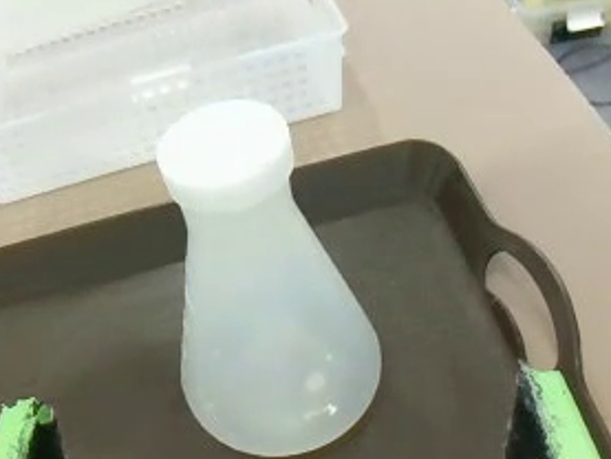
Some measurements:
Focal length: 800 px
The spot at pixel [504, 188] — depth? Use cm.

Around 50.9 cm.

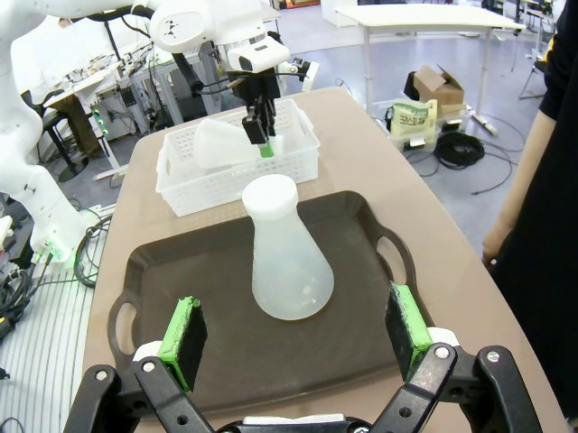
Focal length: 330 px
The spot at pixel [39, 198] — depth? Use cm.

Around 64.1 cm.

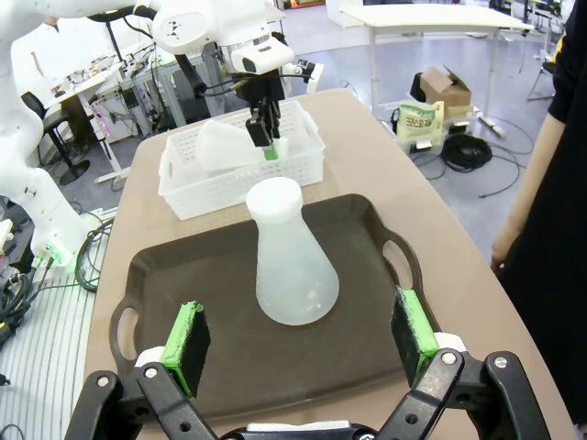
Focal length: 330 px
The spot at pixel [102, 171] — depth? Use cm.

Around 255.2 cm.

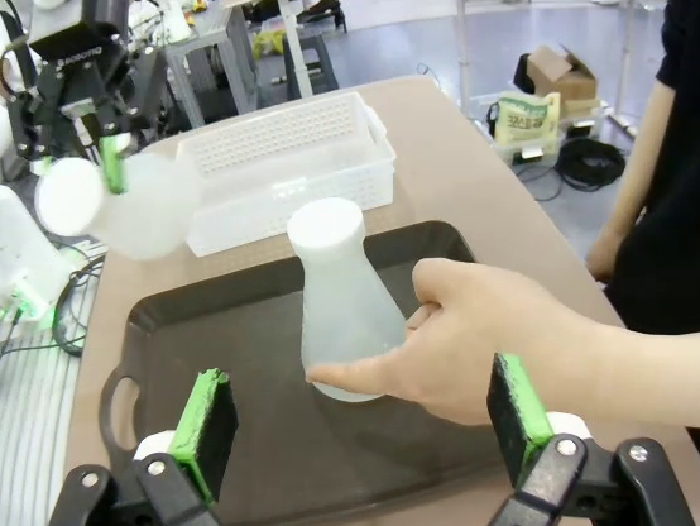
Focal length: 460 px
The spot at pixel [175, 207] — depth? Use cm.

Around 33.2 cm.

